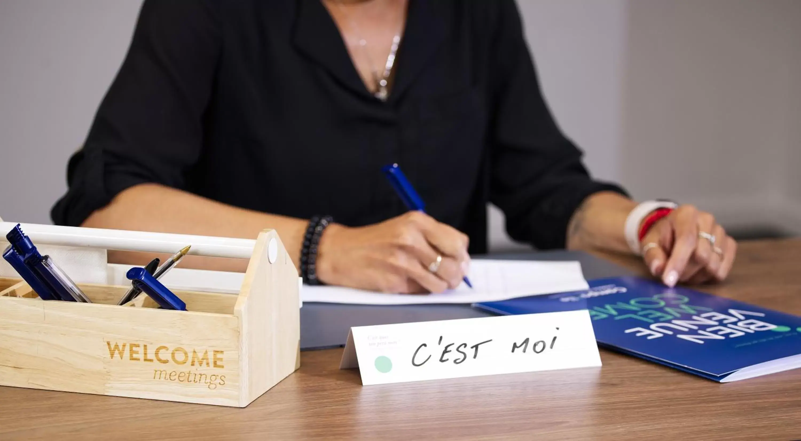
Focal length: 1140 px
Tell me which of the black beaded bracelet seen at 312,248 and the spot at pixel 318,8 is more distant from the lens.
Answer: the spot at pixel 318,8
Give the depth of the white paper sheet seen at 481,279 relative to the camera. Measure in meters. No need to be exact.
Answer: about 1.04 m
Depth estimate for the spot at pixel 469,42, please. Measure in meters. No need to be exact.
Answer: about 1.37 m
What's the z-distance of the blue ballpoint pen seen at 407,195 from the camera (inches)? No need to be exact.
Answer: about 41 in
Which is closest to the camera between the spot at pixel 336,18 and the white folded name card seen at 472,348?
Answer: the white folded name card seen at 472,348
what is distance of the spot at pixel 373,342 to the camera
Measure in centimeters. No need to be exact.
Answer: about 80 cm
